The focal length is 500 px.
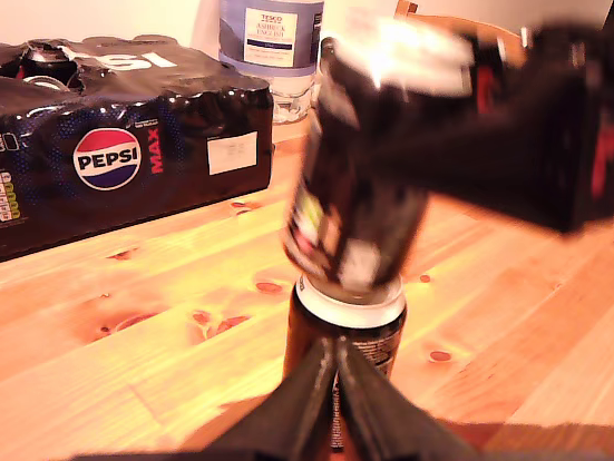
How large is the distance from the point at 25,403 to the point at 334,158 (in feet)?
0.828

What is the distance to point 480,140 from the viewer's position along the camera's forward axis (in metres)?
0.186

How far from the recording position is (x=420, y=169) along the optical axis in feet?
0.634

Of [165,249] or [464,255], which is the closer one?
[165,249]

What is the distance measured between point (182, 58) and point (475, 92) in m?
0.466

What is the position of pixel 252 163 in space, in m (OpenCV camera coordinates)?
(-0.061, -0.075, 0.562)

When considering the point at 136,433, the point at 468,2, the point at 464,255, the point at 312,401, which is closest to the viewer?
the point at 312,401

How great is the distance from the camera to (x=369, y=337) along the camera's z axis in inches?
9.66

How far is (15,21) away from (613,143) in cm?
65.9

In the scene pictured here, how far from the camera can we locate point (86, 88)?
1.545 feet

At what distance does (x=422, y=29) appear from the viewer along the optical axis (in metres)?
0.199

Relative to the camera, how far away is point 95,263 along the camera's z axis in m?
0.439

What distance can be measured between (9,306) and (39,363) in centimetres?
7.0

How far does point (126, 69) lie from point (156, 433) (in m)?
0.377

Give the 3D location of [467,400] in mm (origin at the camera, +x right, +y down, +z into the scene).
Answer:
(113, 119, 350)

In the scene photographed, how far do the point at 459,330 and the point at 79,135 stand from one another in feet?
1.165

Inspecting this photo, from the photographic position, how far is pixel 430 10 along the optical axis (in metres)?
1.027

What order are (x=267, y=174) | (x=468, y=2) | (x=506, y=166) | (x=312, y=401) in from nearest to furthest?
(x=312, y=401)
(x=506, y=166)
(x=267, y=174)
(x=468, y=2)

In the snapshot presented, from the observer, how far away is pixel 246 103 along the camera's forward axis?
527 mm

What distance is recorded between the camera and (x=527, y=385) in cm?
36.8

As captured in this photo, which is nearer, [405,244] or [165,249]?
[405,244]

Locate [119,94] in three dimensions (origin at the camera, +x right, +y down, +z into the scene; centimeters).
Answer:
(-16.8, -12.3, 46.3)

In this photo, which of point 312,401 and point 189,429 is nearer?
point 312,401
